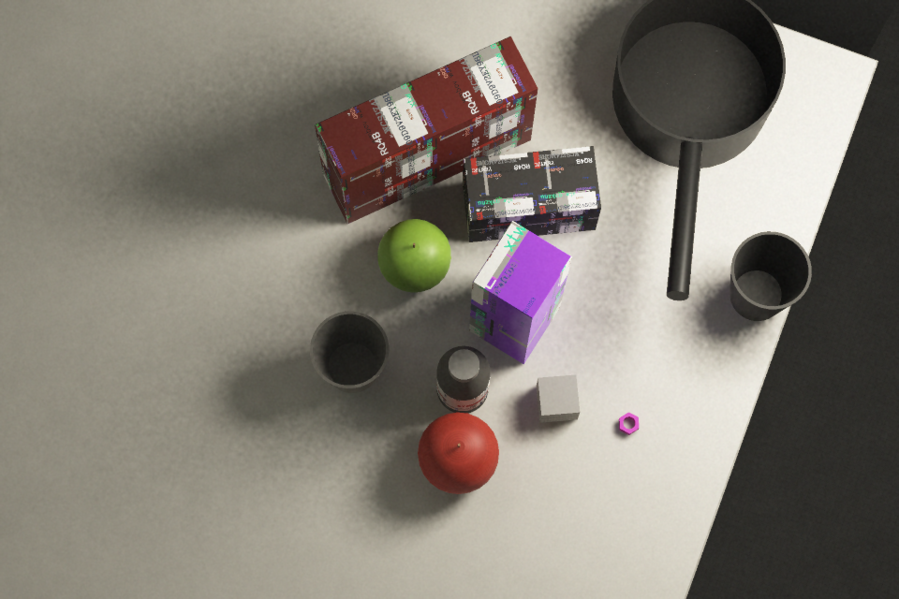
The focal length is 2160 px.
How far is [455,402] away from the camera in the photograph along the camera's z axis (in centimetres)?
213.6

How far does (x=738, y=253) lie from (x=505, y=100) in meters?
0.275

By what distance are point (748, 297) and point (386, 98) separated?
43.1 cm

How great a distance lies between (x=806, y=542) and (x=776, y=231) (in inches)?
29.28

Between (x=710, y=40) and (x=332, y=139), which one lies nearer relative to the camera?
(x=332, y=139)

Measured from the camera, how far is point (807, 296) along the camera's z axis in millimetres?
2934

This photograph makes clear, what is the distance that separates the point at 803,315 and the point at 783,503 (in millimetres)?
258

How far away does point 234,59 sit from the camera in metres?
2.276

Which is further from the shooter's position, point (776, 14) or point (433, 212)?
point (776, 14)

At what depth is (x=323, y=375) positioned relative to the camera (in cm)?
211.2

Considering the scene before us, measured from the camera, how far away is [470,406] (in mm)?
2154

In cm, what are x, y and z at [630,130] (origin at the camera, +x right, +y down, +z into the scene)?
(18.7, -17.4, 223.2)

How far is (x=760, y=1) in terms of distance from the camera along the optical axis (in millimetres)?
2635

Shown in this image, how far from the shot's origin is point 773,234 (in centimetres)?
213.0

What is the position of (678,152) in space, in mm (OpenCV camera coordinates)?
(233, -150, 2199)

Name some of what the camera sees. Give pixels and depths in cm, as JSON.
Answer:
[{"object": "cup", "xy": [768, 275], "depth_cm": 221.8}]

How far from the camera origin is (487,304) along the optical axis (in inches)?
81.03
